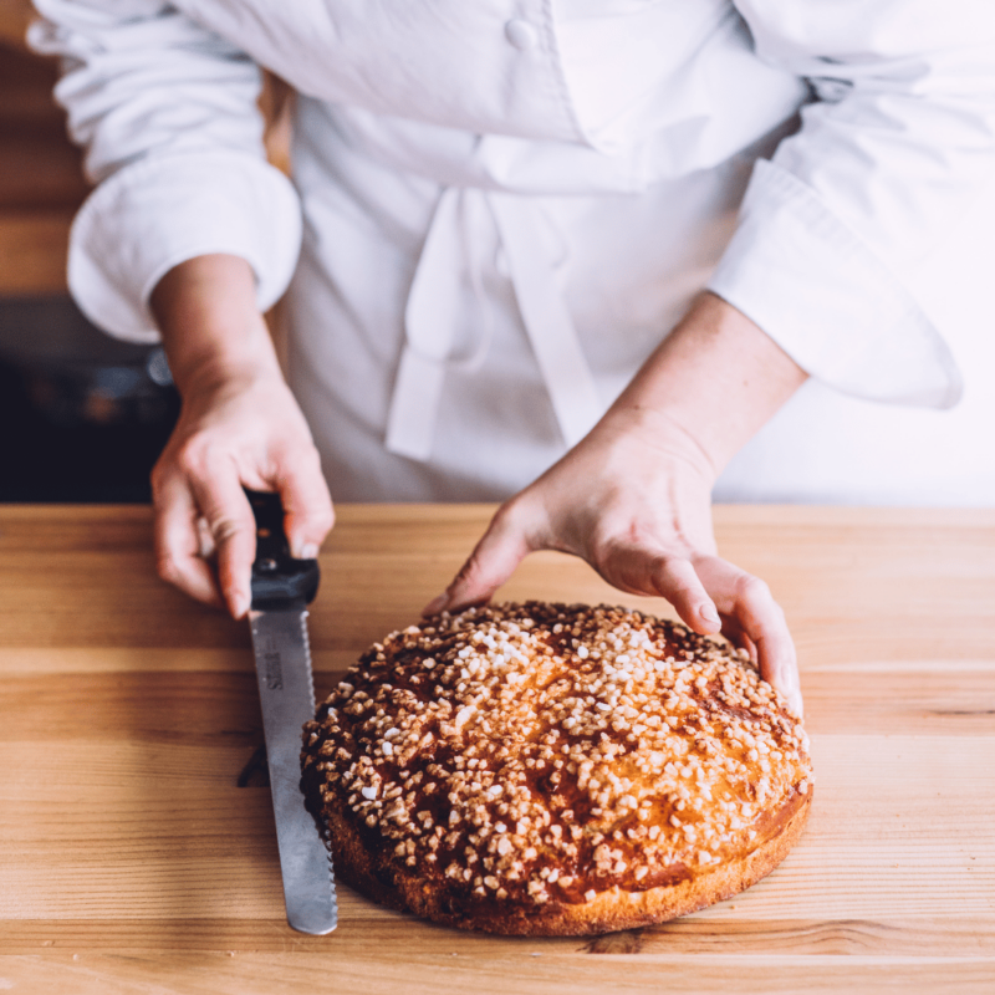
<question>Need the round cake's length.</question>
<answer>About 22.9 centimeters</answer>
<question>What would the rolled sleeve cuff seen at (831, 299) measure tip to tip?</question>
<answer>About 16.0 centimeters</answer>
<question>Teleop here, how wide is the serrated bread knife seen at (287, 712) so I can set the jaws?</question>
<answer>About 2.5 centimeters</answer>
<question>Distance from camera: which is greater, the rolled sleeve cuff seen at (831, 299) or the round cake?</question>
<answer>The rolled sleeve cuff</answer>
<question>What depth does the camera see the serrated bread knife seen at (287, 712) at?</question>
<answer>About 74.9 centimeters</answer>
